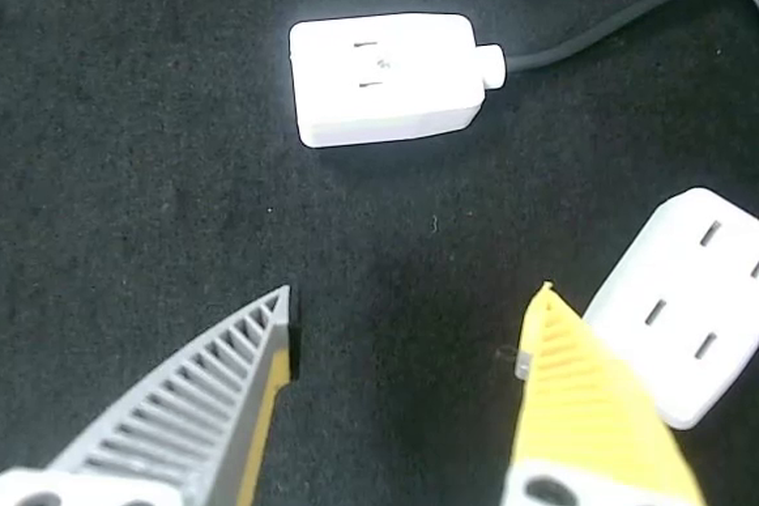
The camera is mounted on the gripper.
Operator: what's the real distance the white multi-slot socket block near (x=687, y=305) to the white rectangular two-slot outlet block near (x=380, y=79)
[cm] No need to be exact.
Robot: 9 cm
